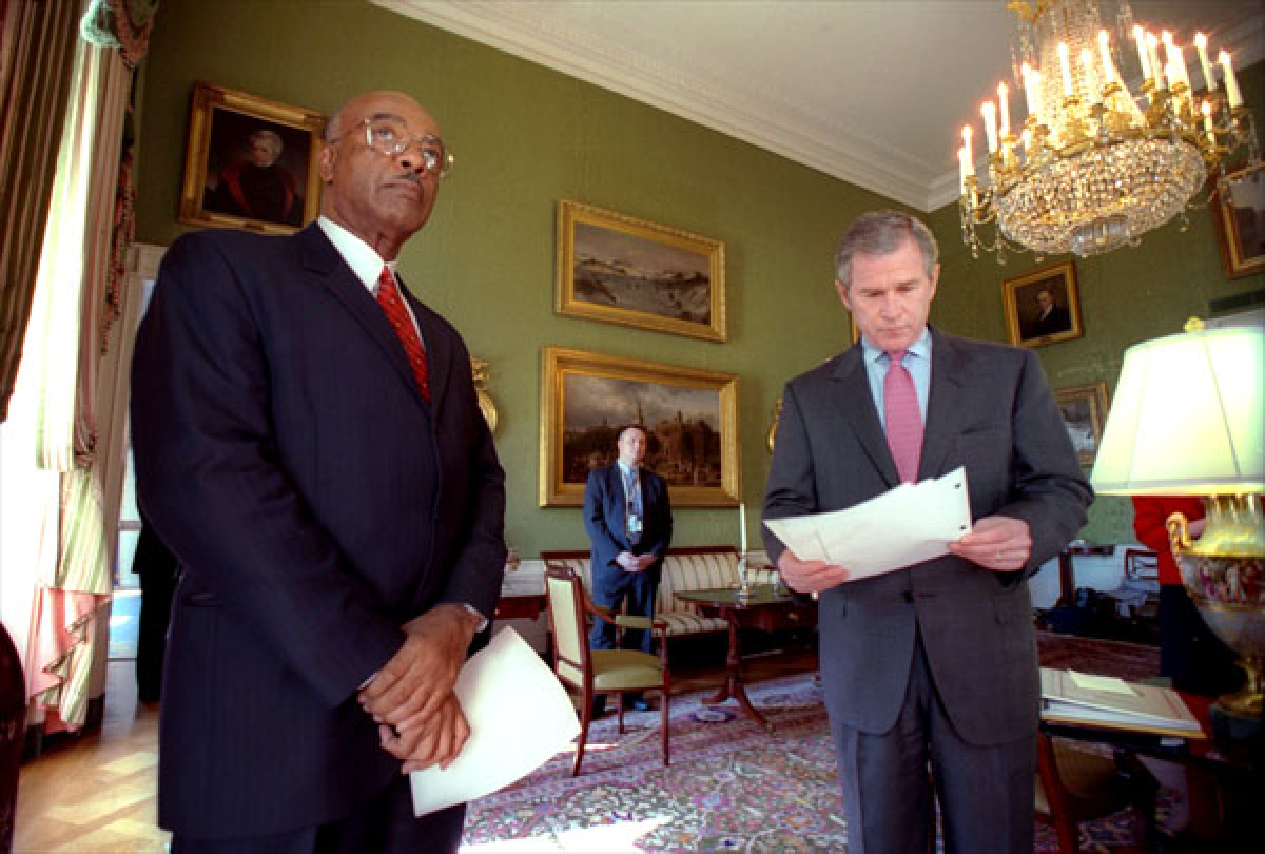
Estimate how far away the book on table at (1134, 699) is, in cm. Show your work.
Edge pixels: (1040, 705), (1200, 725)
Physical size ≈ 35.1 cm
Apparent size = sqrt((1200 - 1040)^2 + (725 - 705)^2) = 161 px
Focal length ≈ 650 px
Distance = focal length * physical size / apparent size = 650 * 35.1 / 161 = 141.7 cm
